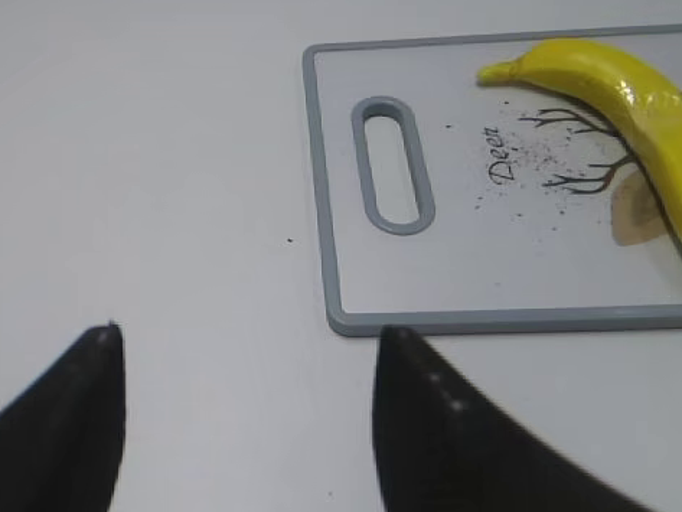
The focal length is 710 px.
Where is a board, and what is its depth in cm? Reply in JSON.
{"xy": [492, 271], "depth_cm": 38.3}
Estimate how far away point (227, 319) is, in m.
0.381
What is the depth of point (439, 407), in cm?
9.0
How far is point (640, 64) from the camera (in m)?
0.429
